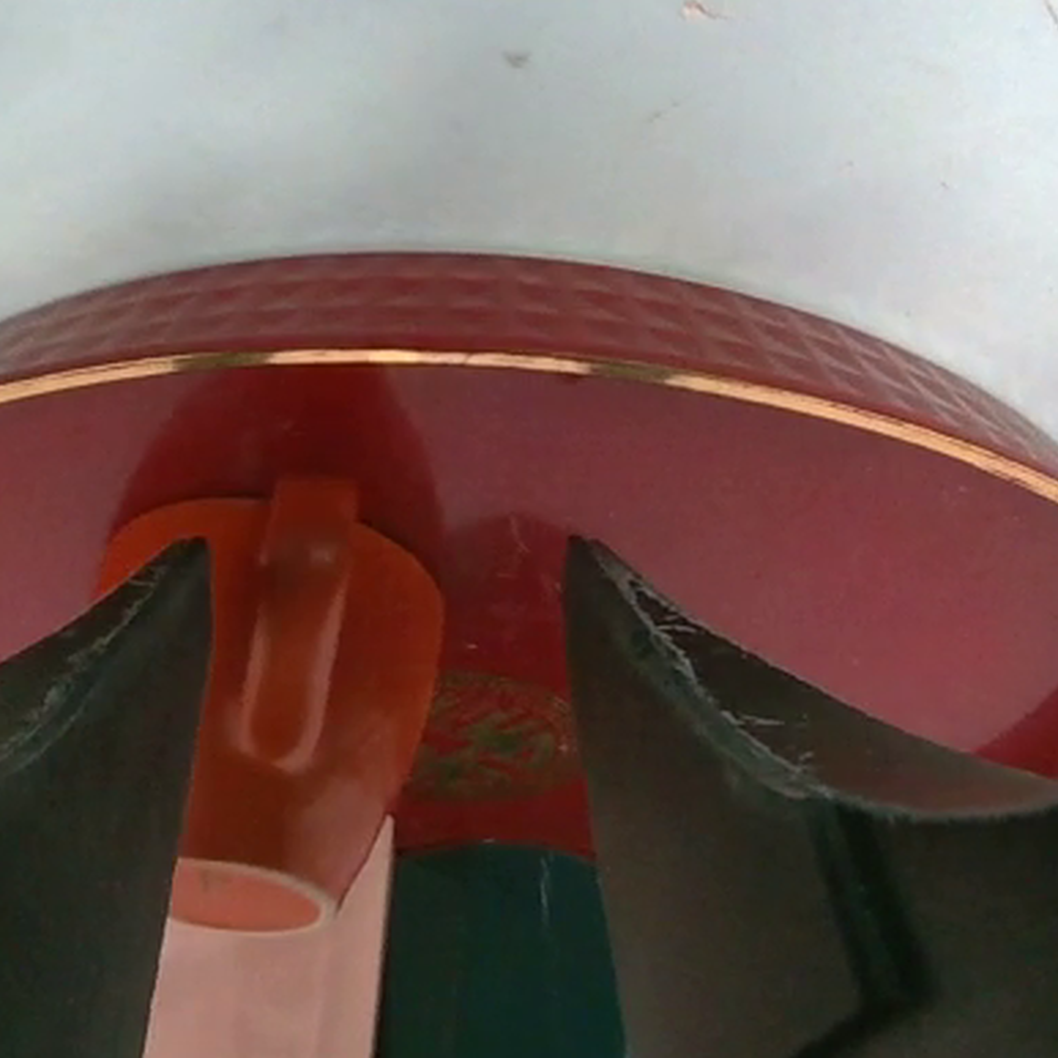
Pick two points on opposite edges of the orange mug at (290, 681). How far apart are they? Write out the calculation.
Real span ≈ 6.4 cm
Opposite edges: (250, 501), (339, 901)
Apparent span = √((339 - 250)² + (901 - 501)²) = 410 px
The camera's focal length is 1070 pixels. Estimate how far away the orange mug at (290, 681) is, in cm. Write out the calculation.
Depth = focal length × real span / apparent span = 1070 × 6.4 / 410 = 16.7 cm
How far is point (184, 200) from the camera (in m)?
0.139
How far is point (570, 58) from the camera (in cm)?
11.9
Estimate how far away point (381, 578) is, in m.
0.178
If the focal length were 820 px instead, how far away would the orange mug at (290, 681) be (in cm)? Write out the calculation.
Depth = focal length × real span / apparent span = 820 × 6.4 / 410 = 12.8 cm
